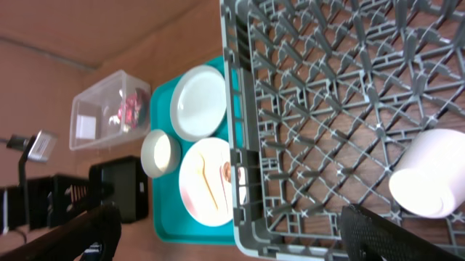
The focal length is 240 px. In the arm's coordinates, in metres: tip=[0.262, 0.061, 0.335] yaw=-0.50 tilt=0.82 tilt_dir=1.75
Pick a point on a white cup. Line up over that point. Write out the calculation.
White cup: at (426, 181)
Where the gripper would land: (349, 183)
Gap right in the picture ≈ 0.084 m
Gap up in the picture ≈ 0.008 m
Picture right, in the arm's axes = (cos(yaw), sin(yaw)) = (cos(-0.50), sin(-0.50)) = (0.878, -0.479)
Picture up, in the arm's axes = (-sin(yaw), cos(yaw)) = (0.479, 0.878)
Move = gap right × picture right + gap up × picture up = 0.084 × (0.878, -0.479) + 0.008 × (0.479, 0.878) = (0.078, -0.033) m
Target = tip + move = (0.262, 0.061) + (0.078, -0.033) = (0.340, 0.028) m
Length of the move = √(0.078² + (-0.033)²) = 0.085 m
Lined up to begin with (within 0.02 m)? 0.085 ≥ 0.02, so no
